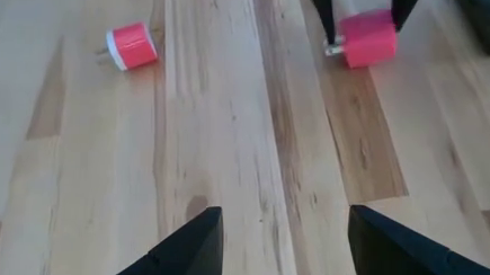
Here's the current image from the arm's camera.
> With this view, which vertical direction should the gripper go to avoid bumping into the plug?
down
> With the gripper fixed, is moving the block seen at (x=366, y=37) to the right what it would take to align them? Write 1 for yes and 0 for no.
0
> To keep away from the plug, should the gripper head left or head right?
right
